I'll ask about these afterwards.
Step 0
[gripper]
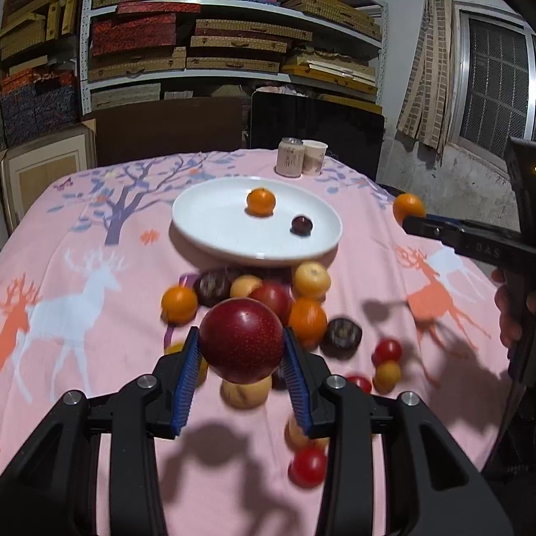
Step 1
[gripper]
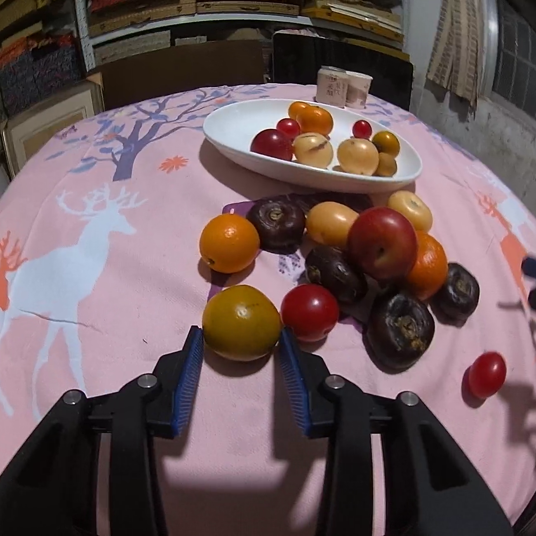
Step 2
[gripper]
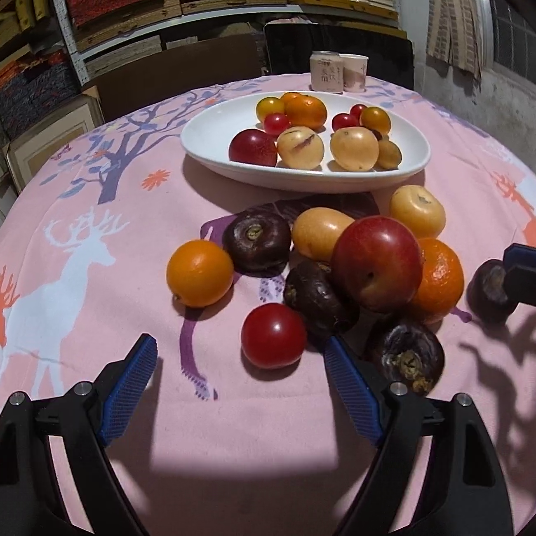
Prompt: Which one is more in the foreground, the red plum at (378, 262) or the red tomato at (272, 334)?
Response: The red plum

